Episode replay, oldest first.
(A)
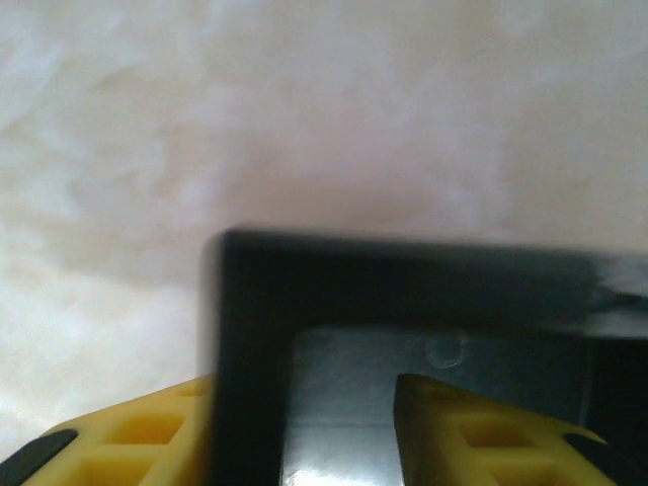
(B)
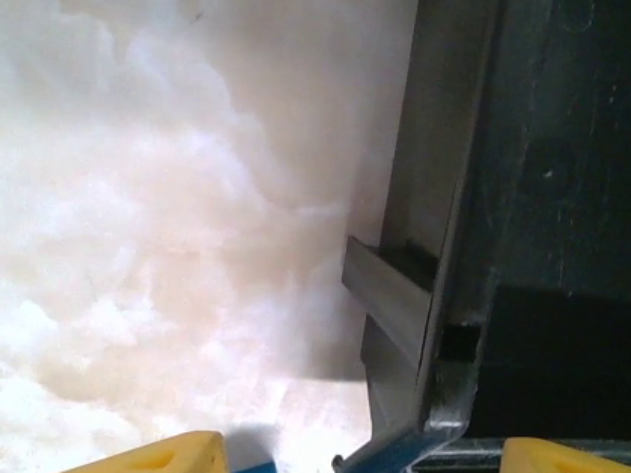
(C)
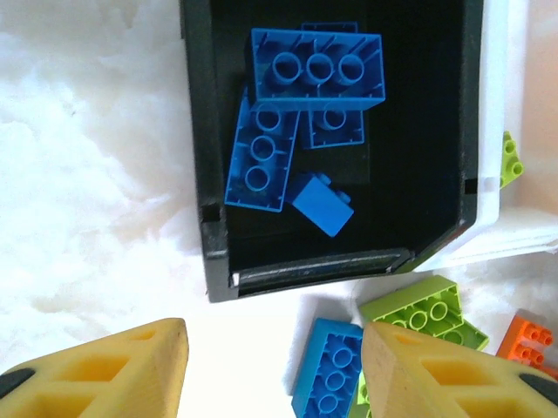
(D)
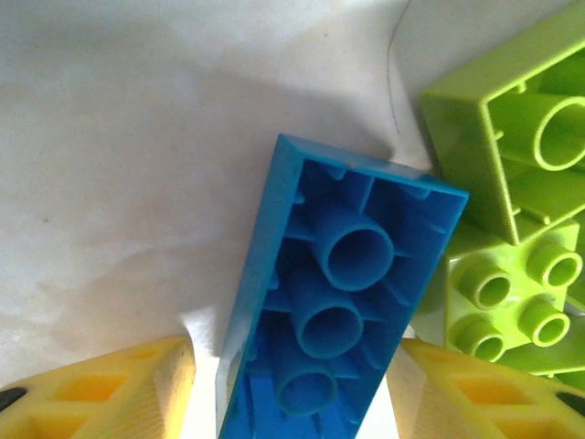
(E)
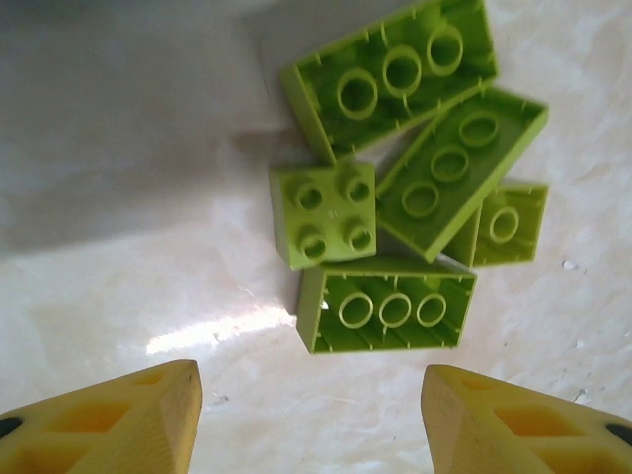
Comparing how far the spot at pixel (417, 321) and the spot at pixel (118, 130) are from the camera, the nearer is the spot at pixel (118, 130).
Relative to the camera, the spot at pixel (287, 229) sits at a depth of 12.2 cm.
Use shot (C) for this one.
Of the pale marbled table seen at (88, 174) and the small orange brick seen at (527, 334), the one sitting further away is the small orange brick.
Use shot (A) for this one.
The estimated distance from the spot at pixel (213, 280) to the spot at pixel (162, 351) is 2.7 cm.
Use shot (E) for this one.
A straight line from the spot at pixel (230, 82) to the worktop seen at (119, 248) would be 6.5 cm long.
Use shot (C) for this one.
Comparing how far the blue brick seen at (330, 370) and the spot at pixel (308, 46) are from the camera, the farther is the blue brick seen at (330, 370).
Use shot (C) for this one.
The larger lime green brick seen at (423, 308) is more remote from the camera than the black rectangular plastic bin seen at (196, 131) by 10.9 cm.
